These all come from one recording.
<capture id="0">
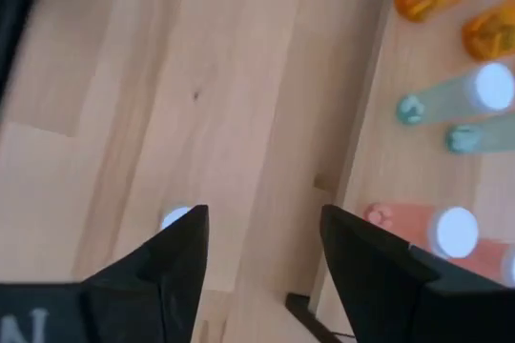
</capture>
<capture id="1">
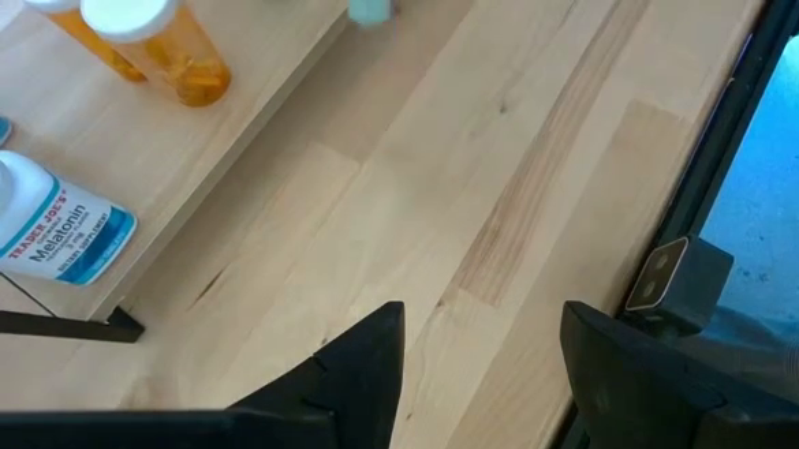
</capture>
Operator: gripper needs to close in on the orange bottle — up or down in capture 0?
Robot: up
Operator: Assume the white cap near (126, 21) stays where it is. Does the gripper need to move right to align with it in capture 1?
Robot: No.
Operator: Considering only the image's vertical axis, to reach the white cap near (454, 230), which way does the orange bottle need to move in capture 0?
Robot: down
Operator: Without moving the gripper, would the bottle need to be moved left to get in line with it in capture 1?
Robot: No.
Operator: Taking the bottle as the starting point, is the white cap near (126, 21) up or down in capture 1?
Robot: up
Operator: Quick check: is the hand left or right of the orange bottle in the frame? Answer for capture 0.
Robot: left
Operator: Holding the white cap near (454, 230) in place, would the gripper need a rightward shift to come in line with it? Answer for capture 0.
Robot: Yes.
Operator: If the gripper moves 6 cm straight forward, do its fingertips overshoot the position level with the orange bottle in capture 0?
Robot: No.
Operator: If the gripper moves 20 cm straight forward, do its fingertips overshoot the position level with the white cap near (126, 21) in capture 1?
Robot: Yes.
